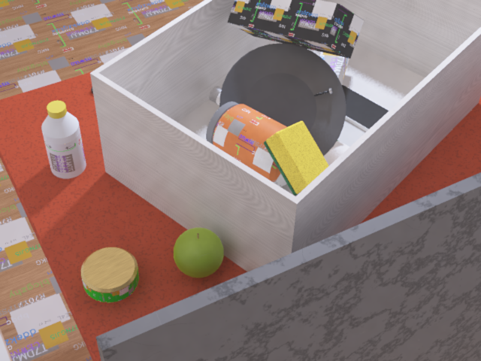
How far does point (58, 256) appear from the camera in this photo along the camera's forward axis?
1.22 meters

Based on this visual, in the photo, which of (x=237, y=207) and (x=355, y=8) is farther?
(x=355, y=8)

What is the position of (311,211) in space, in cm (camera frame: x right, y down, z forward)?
(9.8, 4.3, 107.3)

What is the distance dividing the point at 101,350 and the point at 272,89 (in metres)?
0.59

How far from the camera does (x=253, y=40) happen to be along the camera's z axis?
1500mm

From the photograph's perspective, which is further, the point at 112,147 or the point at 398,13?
the point at 398,13

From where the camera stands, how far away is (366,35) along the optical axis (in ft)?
5.17

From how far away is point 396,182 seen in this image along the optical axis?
4.354 ft

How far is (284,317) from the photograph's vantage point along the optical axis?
3.384ft

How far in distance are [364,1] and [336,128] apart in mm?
365

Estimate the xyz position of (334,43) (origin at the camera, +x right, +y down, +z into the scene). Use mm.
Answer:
(145, -211, 1201)

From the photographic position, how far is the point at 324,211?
3.657 feet

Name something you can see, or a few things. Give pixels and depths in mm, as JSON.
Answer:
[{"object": "jar", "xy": [246, 138], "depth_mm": 1157}, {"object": "sponge", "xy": [296, 156], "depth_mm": 1084}]

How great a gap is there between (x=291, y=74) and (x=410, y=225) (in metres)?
0.39

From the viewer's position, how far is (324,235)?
1.17 metres

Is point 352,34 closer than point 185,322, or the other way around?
point 185,322

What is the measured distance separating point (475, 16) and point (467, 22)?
2.1 centimetres

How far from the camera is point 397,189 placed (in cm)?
133.5
